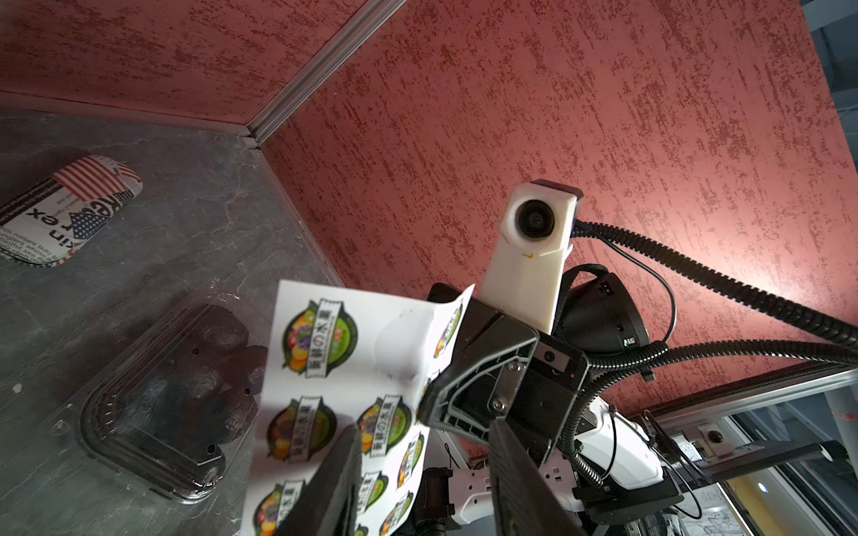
Q: lateral delta fingertips to the sheet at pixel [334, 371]
Use a full sentence.
A: The left/right displacement of the sheet relative to the tool tip is 0.026 meters left.
Q: From the end effector's own viewpoint, up or down to point at the sheet? Use a full sentence.
A: As shown by the wrist cam, the gripper reaches the sheet in aim by moving up.
